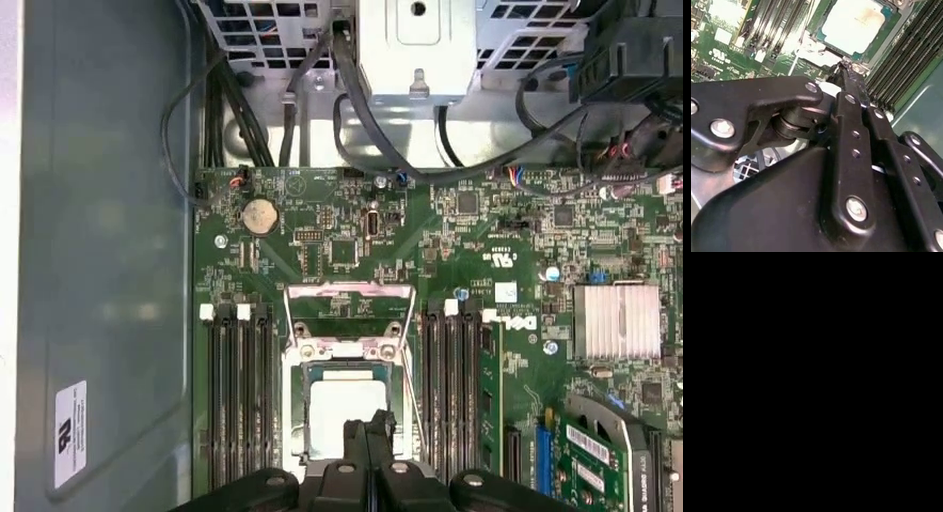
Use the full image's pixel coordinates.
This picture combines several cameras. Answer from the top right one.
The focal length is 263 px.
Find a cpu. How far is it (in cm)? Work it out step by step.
Pixel: (858, 20)
Endpoints: (831, 9), (875, 36)
Span in pixels = sqrt((875 - 831)^2 + (36 - 9)^2) = 52 px
Actual span: about 4.4 cm
Distance from the camera = focal length * actual span / span in pixels = 263 * 4.4 / 52 = 22.3 cm
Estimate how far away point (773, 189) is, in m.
0.066
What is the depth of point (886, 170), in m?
0.095
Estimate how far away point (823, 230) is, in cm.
6.2
